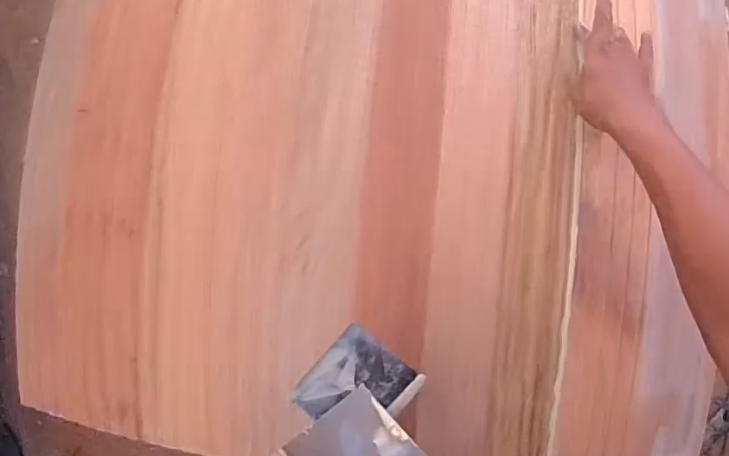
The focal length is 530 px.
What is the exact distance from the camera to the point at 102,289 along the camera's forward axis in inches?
21.37

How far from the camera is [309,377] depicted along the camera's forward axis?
0.425 meters

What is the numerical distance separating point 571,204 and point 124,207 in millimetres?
482

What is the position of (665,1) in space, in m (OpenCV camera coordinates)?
(0.358, -0.264, 0.521)

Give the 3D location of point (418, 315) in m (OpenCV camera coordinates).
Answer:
(0.054, 0.090, 0.539)

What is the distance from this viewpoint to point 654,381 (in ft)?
1.782

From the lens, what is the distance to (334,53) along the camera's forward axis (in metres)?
0.534

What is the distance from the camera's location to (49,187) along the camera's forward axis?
53.8 cm

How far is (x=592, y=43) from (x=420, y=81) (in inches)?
7.12

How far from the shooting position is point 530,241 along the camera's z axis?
1.754 feet

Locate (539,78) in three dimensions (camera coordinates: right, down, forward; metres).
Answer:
(0.188, -0.158, 0.535)

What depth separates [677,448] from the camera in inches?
21.73

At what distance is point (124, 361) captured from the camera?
545 mm

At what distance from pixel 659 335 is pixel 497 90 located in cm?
33.8

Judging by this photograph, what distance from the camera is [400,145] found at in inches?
21.17
